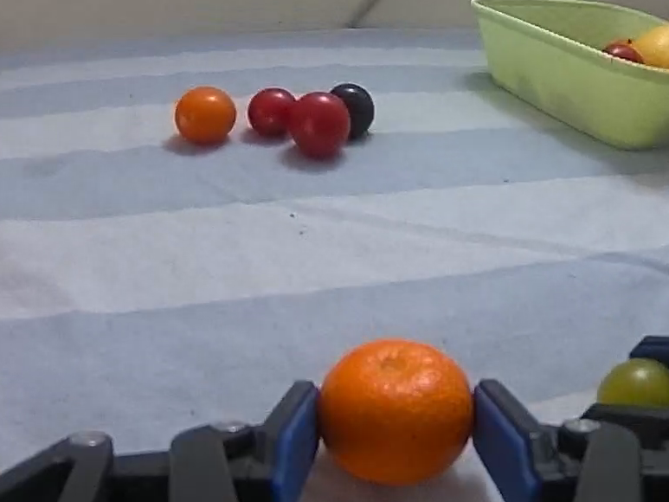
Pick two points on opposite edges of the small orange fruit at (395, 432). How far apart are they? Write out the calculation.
Real span ~ 3.4 cm
Endpoints: (395, 338), (395, 485)
Span in the image = 485 - 338 = 147 px
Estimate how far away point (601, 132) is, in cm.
34.9
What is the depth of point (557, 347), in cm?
20.6
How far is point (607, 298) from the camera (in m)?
0.230
